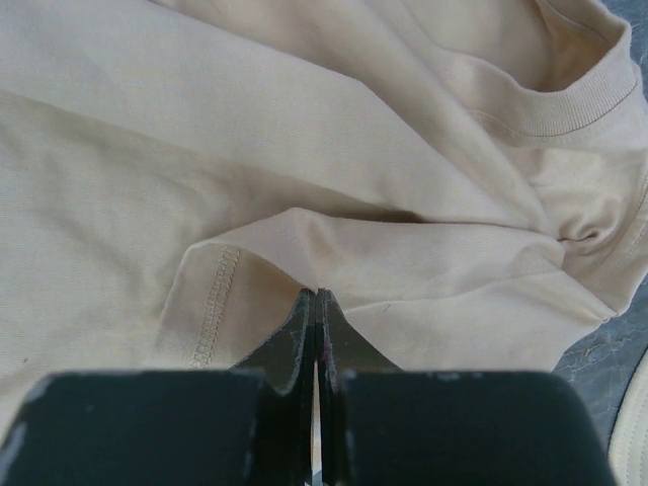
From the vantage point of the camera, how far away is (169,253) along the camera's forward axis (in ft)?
0.56

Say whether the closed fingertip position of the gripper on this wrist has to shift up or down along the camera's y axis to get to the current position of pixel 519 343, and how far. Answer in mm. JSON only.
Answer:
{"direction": "down", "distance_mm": 29}

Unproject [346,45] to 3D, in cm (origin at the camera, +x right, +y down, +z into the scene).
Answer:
(1.0, -8.1, 16.1)

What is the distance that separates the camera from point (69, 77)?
140 mm

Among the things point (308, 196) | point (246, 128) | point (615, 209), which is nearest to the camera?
point (246, 128)

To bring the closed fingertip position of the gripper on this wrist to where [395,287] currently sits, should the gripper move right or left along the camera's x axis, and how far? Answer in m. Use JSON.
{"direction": "right", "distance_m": 0.033}

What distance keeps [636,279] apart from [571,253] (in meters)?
0.03

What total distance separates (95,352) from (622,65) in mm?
247

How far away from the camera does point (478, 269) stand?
177mm

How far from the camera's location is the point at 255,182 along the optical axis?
0.558 feet

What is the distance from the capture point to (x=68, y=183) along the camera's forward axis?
15.8cm

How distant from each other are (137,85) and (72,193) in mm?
53

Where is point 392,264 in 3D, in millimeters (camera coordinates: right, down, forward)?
(29, 9, 165)

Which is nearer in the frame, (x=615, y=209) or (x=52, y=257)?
(x=52, y=257)

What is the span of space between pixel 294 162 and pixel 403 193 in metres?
0.05

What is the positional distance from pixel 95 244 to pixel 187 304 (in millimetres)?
45

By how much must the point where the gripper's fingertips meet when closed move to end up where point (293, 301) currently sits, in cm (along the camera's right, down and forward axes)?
(-1.0, 0.4, 2.0)

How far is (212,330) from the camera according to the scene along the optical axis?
168 millimetres

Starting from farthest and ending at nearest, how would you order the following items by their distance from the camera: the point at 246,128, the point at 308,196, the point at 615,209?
the point at 615,209
the point at 308,196
the point at 246,128

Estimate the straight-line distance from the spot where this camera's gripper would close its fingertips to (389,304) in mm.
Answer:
46

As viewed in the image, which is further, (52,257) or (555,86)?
(555,86)

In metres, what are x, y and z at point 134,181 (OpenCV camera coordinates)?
(-0.078, -0.026, 0.164)

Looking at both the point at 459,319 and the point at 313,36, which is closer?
the point at 313,36

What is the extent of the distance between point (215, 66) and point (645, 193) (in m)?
0.21

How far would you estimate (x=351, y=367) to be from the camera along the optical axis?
7.9cm

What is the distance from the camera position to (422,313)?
0.19 metres

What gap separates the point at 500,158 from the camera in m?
0.17
